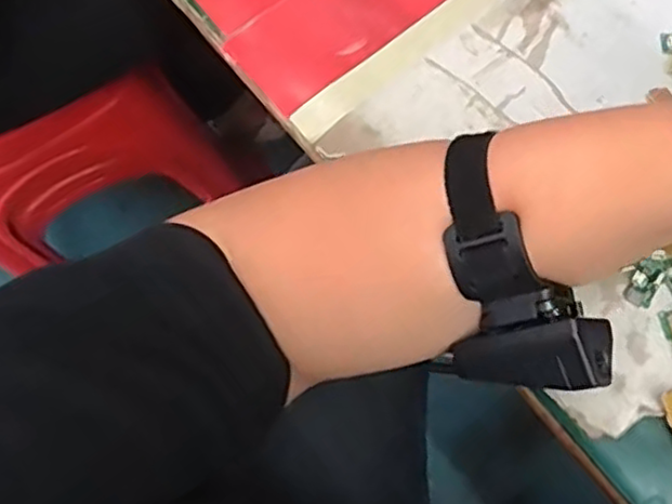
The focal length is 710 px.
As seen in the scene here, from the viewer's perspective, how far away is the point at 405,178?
0.336 metres

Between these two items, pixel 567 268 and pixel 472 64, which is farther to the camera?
pixel 472 64

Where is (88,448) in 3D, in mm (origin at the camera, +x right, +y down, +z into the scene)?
(-82, 65, 284)

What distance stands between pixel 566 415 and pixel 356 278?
12.6 centimetres

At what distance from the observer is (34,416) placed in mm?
279

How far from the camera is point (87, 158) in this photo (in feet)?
2.929

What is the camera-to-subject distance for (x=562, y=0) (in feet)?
1.398

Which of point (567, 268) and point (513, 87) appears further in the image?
point (513, 87)

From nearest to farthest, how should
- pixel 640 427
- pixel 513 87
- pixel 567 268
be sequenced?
pixel 567 268, pixel 640 427, pixel 513 87

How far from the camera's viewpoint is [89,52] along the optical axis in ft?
2.479

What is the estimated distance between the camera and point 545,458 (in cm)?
104.1

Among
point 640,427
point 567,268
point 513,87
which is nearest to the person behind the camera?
point 567,268

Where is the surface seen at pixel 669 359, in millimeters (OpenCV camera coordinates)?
(171, 55, 351)

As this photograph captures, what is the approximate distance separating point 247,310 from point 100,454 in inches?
3.74

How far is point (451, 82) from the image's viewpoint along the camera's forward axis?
429mm

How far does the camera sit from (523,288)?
0.309 metres

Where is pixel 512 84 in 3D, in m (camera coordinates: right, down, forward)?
(0.110, -0.104, 0.421)

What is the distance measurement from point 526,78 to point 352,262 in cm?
17.2

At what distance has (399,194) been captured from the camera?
0.337m

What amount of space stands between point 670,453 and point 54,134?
28.36 inches

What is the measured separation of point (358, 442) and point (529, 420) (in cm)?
56.1

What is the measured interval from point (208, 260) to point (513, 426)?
817 mm

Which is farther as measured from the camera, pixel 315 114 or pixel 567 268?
pixel 315 114
